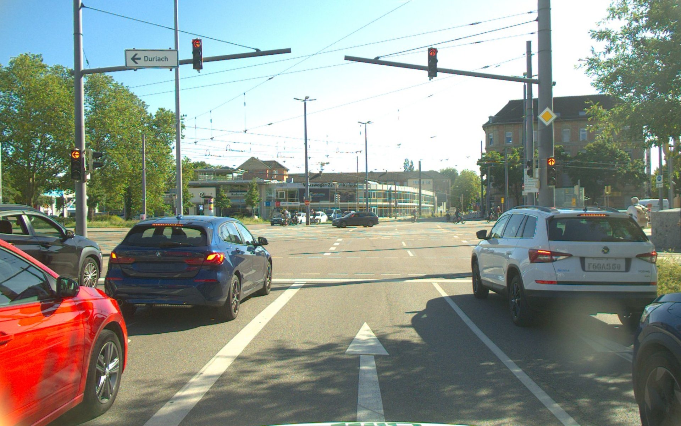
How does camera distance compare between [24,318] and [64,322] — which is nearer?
[24,318]

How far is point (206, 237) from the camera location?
25.6ft

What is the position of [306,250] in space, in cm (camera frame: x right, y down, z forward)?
(-171, 165, 2456)

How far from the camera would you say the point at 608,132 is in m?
11.2

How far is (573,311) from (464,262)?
11.7 m

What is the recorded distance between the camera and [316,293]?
11.2 meters

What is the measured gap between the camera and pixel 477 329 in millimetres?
7814

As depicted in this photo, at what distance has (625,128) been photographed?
34.7 feet

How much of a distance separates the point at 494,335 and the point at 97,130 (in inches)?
2914

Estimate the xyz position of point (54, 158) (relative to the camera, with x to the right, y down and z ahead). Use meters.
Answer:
(-39.18, -6.57, 76.90)

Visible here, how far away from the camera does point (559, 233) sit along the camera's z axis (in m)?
7.55

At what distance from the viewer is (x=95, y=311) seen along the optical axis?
4.14 meters

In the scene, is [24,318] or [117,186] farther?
[117,186]

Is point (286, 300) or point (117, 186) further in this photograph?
point (117, 186)

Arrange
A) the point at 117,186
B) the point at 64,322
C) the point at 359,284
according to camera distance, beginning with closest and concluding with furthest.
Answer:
the point at 64,322, the point at 359,284, the point at 117,186

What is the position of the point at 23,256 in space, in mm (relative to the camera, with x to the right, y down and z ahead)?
(-1998, 279, 3544)

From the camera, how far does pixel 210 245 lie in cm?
780

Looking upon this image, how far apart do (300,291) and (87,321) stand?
24.9 feet

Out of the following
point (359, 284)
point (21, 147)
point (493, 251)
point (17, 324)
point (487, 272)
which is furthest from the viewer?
point (21, 147)

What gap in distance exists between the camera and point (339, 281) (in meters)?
13.2

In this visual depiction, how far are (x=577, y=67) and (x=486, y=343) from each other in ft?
19.4

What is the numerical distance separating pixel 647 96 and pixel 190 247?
294 inches

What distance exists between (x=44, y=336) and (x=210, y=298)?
174 inches
